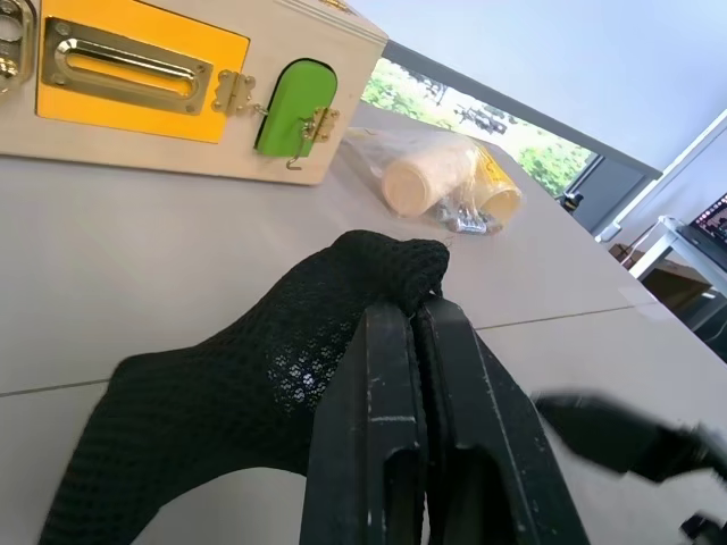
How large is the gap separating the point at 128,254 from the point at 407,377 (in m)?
0.218

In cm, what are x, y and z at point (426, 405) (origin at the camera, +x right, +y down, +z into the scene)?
(0.9, 2.0, 6.7)

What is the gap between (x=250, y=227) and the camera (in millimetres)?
302

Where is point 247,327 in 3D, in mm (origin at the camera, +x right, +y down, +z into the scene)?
(-30, 14, 118)

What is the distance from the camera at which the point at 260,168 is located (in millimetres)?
328

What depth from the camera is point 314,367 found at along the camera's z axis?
10.3 centimetres

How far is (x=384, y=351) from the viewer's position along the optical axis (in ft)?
0.232

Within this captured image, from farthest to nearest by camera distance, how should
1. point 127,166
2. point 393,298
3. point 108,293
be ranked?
1. point 127,166
2. point 108,293
3. point 393,298

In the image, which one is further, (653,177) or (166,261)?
(653,177)

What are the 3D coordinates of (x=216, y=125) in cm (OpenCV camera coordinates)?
(-9.3, -9.4, 28.2)

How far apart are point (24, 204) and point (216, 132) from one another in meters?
0.113

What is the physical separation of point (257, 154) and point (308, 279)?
8.90 inches

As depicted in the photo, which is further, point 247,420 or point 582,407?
point 582,407

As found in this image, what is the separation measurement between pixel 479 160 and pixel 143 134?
1.011ft

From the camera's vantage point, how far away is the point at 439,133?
1.416 ft

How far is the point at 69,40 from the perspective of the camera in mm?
210

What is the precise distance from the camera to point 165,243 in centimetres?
25.7

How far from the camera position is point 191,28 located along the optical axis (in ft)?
0.765

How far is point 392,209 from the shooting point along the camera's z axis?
42.3 centimetres

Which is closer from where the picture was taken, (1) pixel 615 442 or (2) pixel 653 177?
(1) pixel 615 442

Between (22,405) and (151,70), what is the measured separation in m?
0.175

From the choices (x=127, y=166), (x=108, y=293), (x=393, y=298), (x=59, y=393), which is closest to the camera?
(x=393, y=298)

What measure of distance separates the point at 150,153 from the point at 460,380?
269mm
